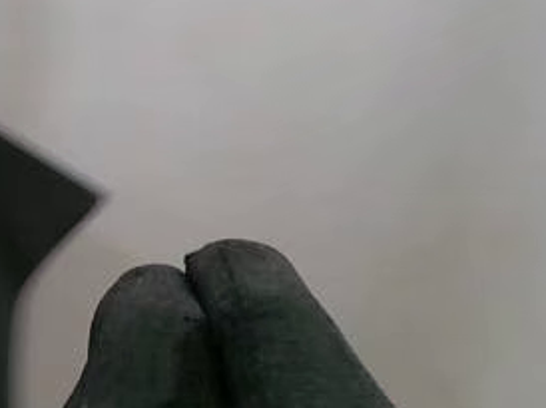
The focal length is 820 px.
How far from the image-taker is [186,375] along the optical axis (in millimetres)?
70

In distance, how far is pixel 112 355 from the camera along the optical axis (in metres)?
0.073

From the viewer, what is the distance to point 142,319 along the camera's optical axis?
0.076 metres

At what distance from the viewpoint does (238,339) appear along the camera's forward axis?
0.075 meters

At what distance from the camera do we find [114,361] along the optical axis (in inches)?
2.82

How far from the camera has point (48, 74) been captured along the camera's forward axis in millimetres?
474

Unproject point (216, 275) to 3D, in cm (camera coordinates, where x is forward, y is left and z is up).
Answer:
(8.5, 0.6, -0.8)

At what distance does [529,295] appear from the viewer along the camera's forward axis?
2.605 feet

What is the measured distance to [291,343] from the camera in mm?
74

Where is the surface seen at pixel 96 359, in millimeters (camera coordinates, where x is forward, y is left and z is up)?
(75, 17, -15)

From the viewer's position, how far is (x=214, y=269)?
8.7cm
